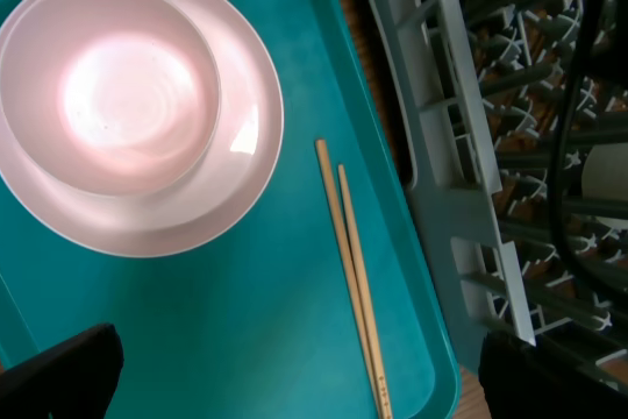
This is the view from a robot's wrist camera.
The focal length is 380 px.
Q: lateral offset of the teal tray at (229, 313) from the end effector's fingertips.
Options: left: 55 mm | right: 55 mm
left: 55 mm
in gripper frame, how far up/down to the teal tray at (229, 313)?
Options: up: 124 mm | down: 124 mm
down: 124 mm
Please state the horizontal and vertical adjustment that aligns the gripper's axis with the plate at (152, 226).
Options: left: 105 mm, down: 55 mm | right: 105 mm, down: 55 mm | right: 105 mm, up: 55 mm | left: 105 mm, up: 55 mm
left: 105 mm, down: 55 mm
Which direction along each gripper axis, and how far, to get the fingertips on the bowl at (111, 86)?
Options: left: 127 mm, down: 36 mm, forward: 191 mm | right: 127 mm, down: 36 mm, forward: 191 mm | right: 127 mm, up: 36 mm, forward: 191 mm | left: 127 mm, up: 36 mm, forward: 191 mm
left: 127 mm, up: 36 mm, forward: 191 mm
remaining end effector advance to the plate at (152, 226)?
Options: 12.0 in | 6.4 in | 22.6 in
6.4 in
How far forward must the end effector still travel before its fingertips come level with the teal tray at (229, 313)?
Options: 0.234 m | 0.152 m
0.152 m
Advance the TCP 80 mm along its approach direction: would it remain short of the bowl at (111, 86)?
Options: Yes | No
Yes
